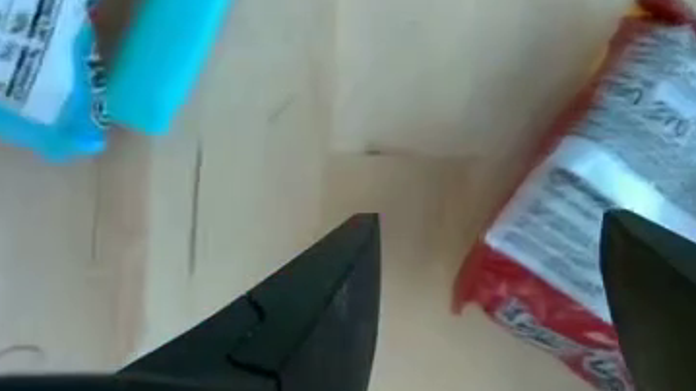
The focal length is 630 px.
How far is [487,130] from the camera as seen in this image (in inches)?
7.43

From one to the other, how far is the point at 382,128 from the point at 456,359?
0.237 ft

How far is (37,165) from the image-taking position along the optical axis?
0.169 metres

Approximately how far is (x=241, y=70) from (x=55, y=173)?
0.052 meters

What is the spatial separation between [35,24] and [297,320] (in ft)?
0.314

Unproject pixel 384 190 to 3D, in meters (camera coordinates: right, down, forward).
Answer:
(0.011, -0.002, 0.185)

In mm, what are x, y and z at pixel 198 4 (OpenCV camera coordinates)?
(-36, -48, 161)

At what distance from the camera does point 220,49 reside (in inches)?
6.87

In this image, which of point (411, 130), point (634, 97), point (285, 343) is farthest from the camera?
point (411, 130)

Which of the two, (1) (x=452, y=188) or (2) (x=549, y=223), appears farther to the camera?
(1) (x=452, y=188)

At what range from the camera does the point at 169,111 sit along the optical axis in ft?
0.532

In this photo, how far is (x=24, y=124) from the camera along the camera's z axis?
0.149m

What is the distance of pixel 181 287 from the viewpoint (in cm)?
17.7

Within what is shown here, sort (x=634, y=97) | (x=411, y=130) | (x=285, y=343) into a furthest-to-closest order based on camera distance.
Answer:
(x=411, y=130), (x=634, y=97), (x=285, y=343)

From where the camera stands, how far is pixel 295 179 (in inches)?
7.10

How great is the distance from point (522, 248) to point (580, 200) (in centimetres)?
2.0

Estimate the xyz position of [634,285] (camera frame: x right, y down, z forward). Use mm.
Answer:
(41, 13, 88)

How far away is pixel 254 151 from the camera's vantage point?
0.584 ft

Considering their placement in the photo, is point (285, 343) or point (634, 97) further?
point (634, 97)

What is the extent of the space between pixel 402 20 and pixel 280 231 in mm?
70

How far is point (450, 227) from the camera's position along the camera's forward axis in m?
0.189

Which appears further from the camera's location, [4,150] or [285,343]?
[4,150]

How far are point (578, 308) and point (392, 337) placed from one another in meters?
0.054
